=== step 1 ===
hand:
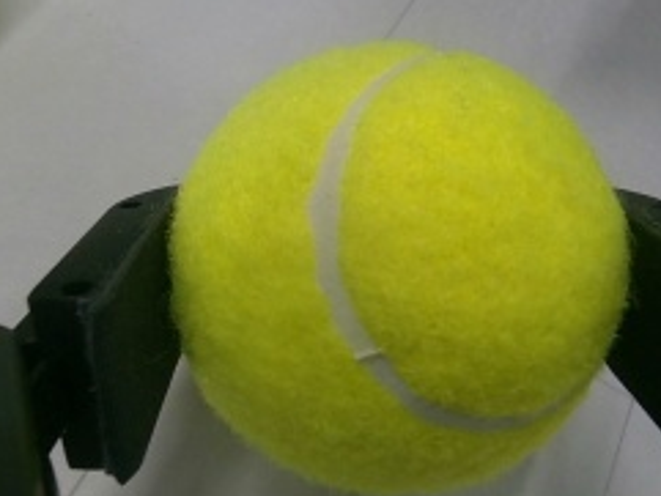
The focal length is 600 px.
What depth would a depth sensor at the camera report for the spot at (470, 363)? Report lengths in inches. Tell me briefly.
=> 2.5 inches or so.
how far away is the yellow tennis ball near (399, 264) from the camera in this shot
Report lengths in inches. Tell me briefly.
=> Close to 2.5 inches.
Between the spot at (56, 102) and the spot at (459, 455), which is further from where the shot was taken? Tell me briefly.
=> the spot at (56, 102)
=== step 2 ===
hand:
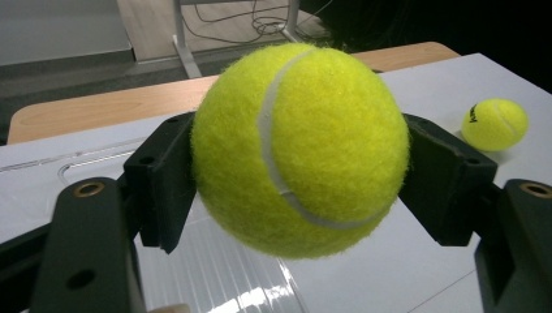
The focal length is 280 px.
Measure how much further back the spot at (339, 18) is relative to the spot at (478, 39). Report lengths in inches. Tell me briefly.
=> It's 31.5 inches farther away.
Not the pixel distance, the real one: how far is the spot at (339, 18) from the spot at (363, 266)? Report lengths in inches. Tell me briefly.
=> They're about 77.7 inches apart.
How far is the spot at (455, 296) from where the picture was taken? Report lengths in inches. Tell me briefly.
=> Somewhere near 9.4 inches.
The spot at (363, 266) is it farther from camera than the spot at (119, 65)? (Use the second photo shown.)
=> no
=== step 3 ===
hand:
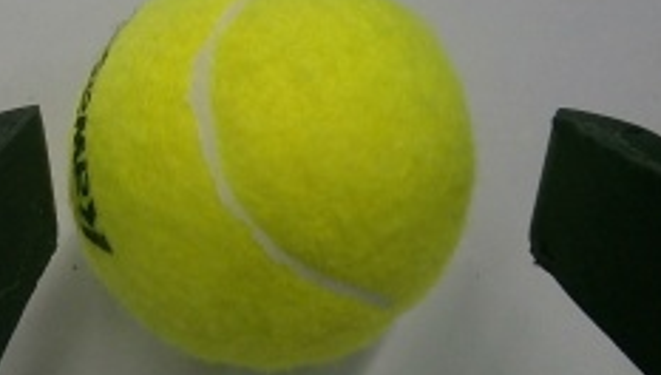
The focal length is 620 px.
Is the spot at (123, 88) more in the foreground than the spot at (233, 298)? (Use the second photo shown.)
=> no
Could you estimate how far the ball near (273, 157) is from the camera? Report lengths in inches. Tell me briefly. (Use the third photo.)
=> Estimated at 3.0 inches.
